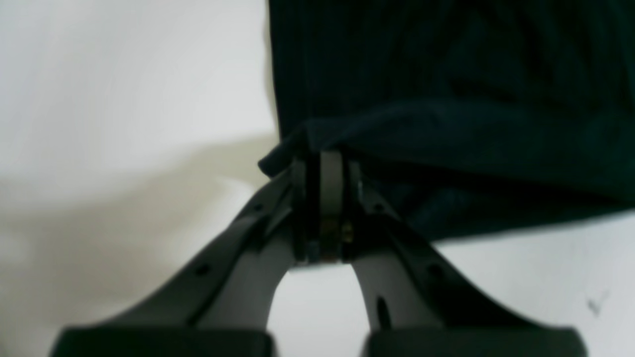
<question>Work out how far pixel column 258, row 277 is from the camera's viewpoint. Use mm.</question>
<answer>The camera is 77 mm from pixel column 258, row 277.</answer>
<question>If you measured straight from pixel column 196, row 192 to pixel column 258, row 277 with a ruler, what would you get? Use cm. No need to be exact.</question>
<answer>Around 13 cm, point to point.</answer>
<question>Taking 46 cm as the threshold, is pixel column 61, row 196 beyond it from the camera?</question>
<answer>nope</answer>
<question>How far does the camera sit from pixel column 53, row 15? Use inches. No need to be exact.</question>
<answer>7 in.</answer>
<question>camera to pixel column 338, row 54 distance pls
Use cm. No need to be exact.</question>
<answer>17 cm.</answer>
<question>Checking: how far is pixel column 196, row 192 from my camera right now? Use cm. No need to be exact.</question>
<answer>Its depth is about 19 cm.</answer>
